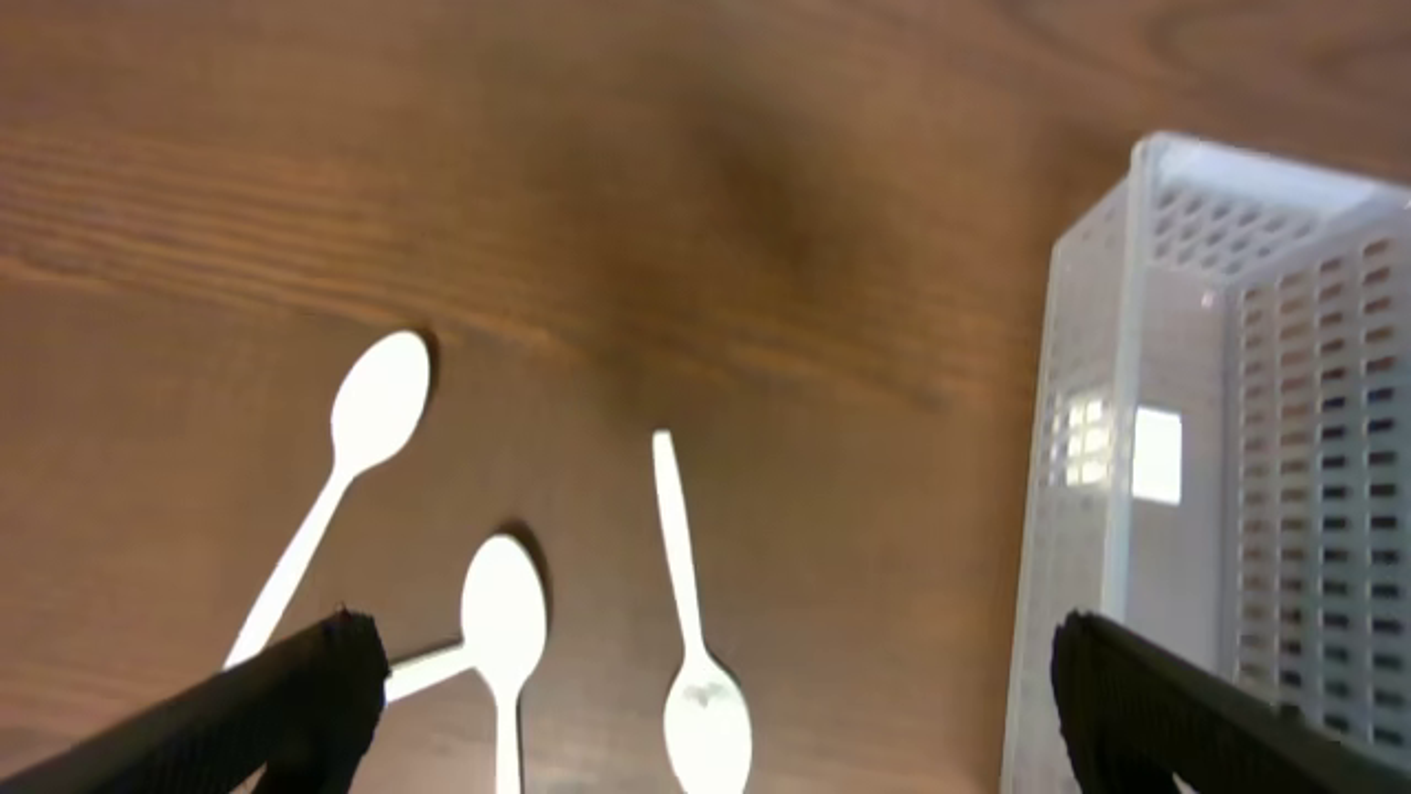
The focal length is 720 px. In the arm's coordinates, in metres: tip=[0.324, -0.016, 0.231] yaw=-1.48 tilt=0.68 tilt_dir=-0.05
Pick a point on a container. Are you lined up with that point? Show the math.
Container: pixel (1218, 519)
Spot straight below the gripper: (649, 585)
Offset right in the image ≈ 0.282 m
Offset up in the image ≈ 0.032 m
Image right, in the arm's axes = (cos(yaw), sin(yaw)) = (cos(-1.48), sin(-1.48)) = (0.091, -0.996)
Image up, in the arm's axes = (-sin(yaw), cos(yaw)) = (0.996, 0.091)
Move = offset right × image right + offset up × image up = 0.282 × (0.091, -0.996) + 0.032 × (0.996, 0.091) = (0.058, -0.278) m
Goal = tip + move = (0.324, -0.016) + (0.058, -0.278) = (0.382, -0.294) m
Distance to move = √(0.058² + (-0.278)²) = 0.284 m
Lined up (within 0.02 m)? 0.284 ≥ 0.02, so no
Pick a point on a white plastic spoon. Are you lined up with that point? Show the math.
White plastic spoon: pixel (501, 607)
Spot straight below the gripper: (649, 585)
Offset right in the image ≈ -0.065 m
Offset up in the image ≈ -0.010 m
Image right, in the arm's axes = (cos(yaw), sin(yaw)) = (cos(-1.48), sin(-1.48)) = (0.091, -0.996)
Image up, in the arm's axes = (-sin(yaw), cos(yaw)) = (0.996, 0.091)
Move = offset right × image right + offset up × image up = -0.065 × (0.091, -0.996) + (-0.010) × (0.996, 0.091) = (-0.016, 0.064) m
Goal = tip + move = (0.324, -0.016) + (-0.016, 0.064) = (0.308, 0.048) m
Distance to move = √((-0.016)² + 0.064²) = 0.066 m
Lined up (within 0.02 m)? 0.066 ≥ 0.02, so no
